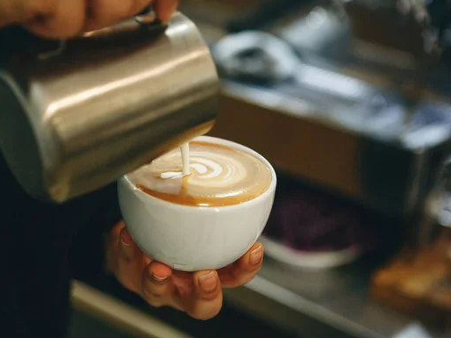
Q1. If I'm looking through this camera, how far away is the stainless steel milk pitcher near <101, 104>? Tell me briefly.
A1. The z-distance from the camera to the stainless steel milk pitcher near <101, 104> is 56cm.

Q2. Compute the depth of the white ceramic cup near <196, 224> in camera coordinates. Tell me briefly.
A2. Along the camera's viewing axis, the white ceramic cup near <196, 224> is 58cm out.

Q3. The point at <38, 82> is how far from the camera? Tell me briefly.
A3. From where the picture was taken, the point at <38, 82> is about 54cm away.

